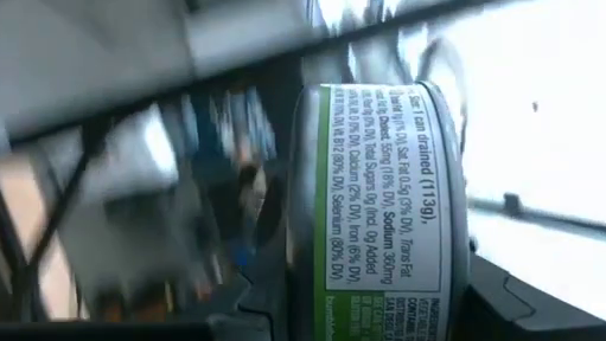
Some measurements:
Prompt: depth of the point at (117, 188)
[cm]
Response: 228.1 cm.

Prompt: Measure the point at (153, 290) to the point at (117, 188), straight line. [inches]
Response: 26.7 in.

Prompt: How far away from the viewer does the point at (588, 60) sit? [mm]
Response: 2181 mm.

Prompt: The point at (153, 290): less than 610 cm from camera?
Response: Yes.

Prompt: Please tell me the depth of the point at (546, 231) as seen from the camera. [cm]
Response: 201.9 cm.

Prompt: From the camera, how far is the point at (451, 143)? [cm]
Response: 7.8 cm.

